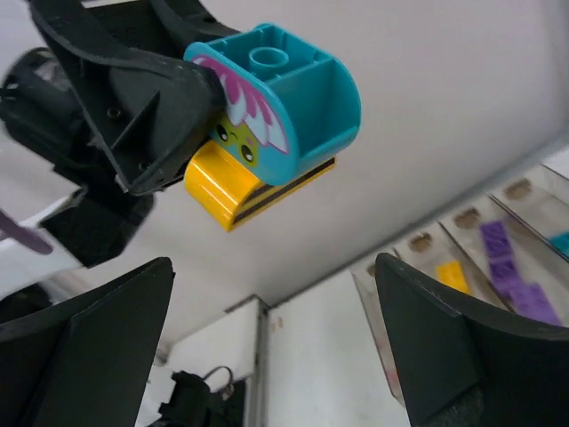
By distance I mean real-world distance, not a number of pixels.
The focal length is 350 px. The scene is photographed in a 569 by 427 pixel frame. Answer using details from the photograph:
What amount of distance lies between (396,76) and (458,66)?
0.108 metres

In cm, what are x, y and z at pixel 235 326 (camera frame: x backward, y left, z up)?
(-77.1, 11.2, -24.4)

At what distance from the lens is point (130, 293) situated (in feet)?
0.356

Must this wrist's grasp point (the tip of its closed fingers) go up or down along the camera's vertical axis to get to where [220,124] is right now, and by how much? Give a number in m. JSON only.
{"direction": "up", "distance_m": 0.054}

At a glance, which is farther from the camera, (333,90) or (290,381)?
(290,381)

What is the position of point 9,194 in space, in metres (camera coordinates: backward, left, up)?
(-0.649, 0.518, 0.040)

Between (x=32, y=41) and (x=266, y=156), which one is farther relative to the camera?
(x=32, y=41)

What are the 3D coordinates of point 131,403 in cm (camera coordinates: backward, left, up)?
(-10.8, 4.8, -5.8)

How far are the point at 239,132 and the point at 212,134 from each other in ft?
0.064

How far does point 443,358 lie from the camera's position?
8.6cm

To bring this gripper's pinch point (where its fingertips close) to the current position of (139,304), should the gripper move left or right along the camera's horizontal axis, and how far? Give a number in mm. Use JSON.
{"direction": "left", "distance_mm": 43}

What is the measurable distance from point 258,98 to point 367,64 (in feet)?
1.781

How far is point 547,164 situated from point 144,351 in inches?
26.86

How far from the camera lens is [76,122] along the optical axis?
244mm

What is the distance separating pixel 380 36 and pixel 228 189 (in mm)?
543

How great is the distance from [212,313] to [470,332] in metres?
0.825

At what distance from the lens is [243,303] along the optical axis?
32.54 inches

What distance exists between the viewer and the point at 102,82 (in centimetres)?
17.2

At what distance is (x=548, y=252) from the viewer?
46.3cm

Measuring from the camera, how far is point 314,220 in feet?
2.399

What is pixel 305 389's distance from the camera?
54.0 centimetres

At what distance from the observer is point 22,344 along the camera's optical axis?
65mm

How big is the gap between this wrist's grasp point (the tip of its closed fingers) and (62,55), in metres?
0.141

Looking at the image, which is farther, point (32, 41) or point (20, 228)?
point (32, 41)

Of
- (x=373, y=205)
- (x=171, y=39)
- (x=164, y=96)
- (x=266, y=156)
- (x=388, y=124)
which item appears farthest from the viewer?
(x=373, y=205)

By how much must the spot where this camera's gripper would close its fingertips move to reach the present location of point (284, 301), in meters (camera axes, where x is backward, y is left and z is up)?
(-0.666, -0.003, -0.178)

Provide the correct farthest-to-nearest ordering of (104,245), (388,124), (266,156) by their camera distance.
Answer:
(388,124) → (104,245) → (266,156)
